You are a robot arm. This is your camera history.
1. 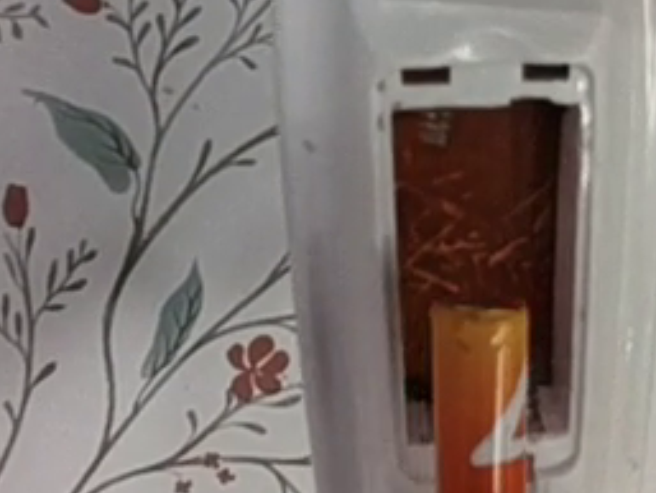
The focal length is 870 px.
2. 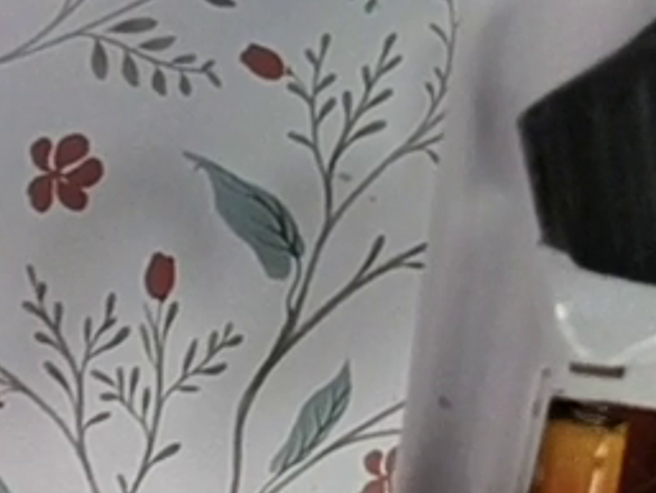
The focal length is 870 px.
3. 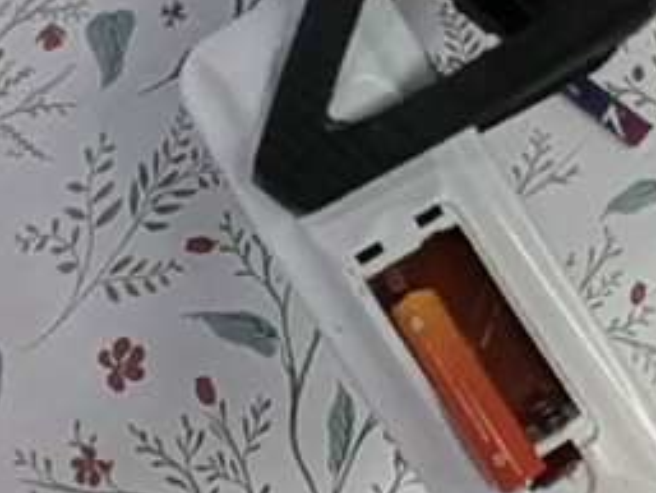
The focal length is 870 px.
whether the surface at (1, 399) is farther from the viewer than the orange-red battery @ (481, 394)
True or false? true
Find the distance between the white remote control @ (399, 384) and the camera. 0.169 m
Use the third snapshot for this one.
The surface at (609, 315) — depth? 0.284 m
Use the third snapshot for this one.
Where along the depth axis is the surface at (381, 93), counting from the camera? 0.167 m
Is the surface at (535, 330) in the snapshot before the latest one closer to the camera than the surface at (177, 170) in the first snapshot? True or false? true
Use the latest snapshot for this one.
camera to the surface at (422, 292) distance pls 0.169 m
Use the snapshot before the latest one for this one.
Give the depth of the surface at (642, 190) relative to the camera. 0.066 m
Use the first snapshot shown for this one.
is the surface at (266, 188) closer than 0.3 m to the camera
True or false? true
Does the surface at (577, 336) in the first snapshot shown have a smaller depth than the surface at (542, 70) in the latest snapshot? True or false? true
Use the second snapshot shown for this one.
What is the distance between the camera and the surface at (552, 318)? 0.077 m
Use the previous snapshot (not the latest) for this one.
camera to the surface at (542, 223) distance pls 0.071 m
